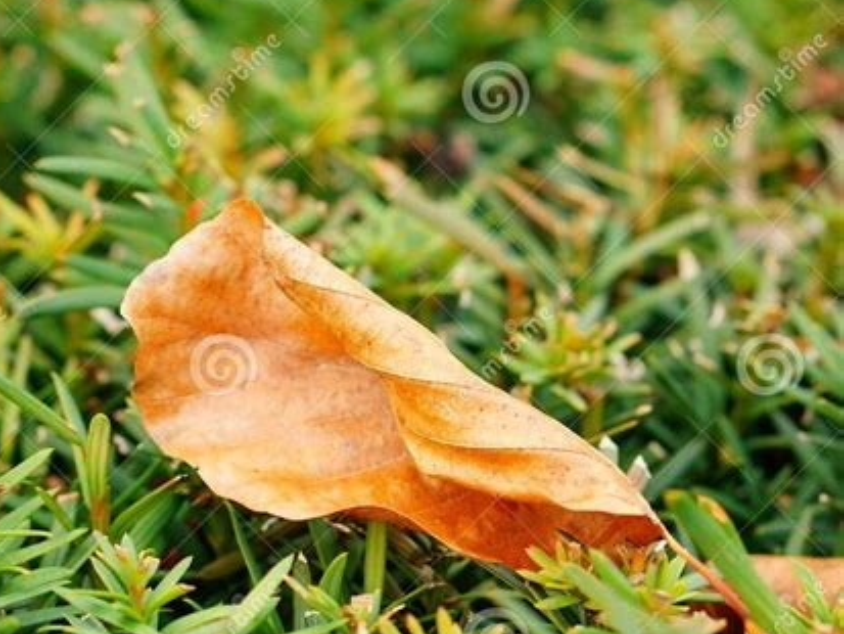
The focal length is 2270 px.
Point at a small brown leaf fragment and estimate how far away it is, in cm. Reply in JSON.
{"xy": [352, 403], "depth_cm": 27.9}
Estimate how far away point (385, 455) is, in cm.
27.4
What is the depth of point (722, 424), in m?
0.301
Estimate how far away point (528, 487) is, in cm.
26.7
